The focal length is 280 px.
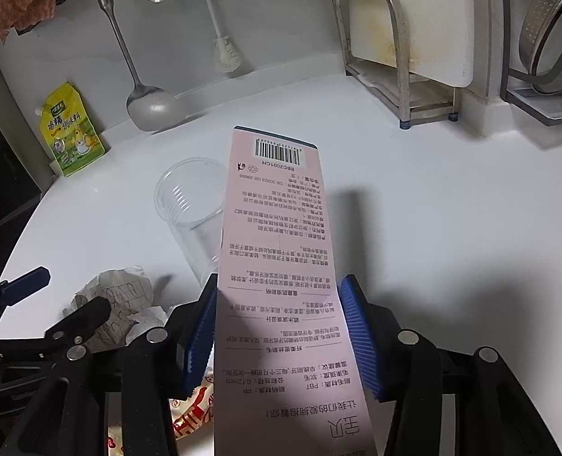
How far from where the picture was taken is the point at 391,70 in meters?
0.316

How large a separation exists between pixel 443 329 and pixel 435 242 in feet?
0.221

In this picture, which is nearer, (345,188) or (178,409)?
(178,409)

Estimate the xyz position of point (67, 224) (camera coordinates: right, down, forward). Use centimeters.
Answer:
(-32.4, -0.3, 33.7)

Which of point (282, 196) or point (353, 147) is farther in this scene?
point (353, 147)

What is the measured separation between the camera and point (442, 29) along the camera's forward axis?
0.158m

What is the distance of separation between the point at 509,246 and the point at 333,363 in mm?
167

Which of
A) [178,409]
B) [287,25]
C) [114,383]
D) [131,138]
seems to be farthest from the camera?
[131,138]

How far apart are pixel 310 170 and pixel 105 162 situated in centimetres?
46.6

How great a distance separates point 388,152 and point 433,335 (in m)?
0.186

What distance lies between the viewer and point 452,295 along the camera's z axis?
0.504 feet

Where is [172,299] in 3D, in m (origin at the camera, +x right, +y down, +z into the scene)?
(-0.085, 0.057, 0.206)

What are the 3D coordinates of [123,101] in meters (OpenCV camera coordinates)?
(-0.297, -0.236, 0.430)

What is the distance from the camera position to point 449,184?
0.702ft

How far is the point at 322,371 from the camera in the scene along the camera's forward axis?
0.313 ft

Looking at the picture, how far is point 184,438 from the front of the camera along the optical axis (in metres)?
0.130

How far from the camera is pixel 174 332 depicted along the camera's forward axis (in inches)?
3.13

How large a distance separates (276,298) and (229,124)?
1.128ft

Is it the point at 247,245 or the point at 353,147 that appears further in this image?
the point at 353,147

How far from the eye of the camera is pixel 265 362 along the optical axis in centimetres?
9.7

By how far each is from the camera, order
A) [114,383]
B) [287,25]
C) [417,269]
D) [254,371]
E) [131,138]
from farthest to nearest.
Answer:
[131,138] > [287,25] > [417,269] > [254,371] > [114,383]

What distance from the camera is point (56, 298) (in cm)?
23.8

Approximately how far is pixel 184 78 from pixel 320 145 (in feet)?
0.986
